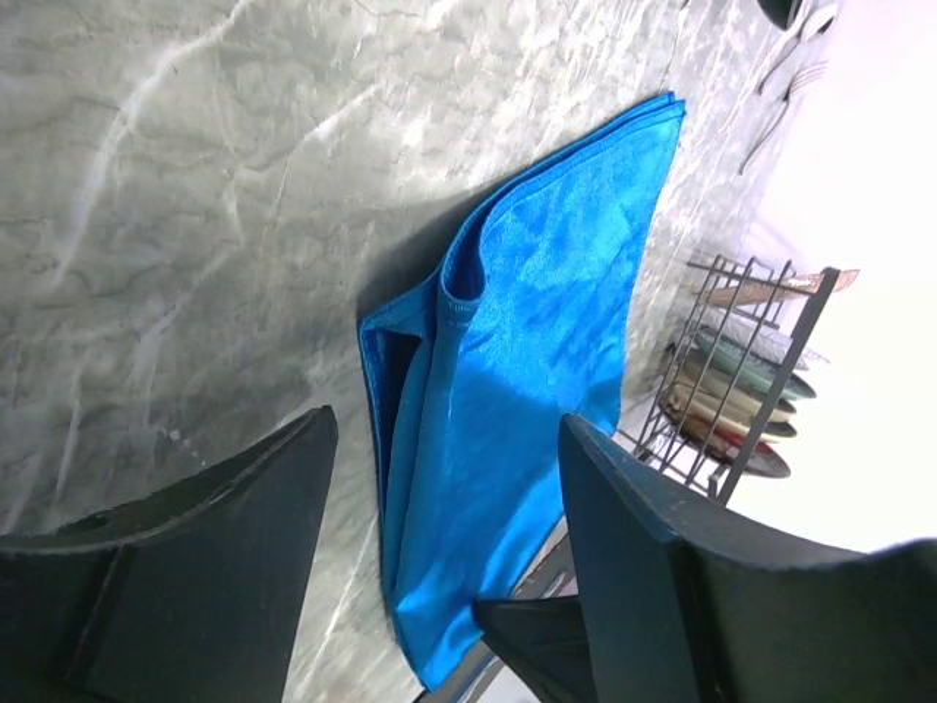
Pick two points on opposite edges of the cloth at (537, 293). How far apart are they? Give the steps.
Real size: about 24.7 cm
Opposite edges: (382, 550), (656, 98)
Apparent size = sqrt((656 - 382)^2 + (550 - 98)^2) = 529 px
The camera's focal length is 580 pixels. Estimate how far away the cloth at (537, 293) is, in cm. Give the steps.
Depth = focal length * real size / apparent size = 580 * 24.7 / 529 = 27.1 cm
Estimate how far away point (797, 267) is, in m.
0.827
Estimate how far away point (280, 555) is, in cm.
10.8
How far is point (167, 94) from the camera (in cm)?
9.8
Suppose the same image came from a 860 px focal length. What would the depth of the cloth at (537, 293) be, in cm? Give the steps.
Depth = focal length * real size / apparent size = 860 * 24.7 / 529 = 40.2 cm
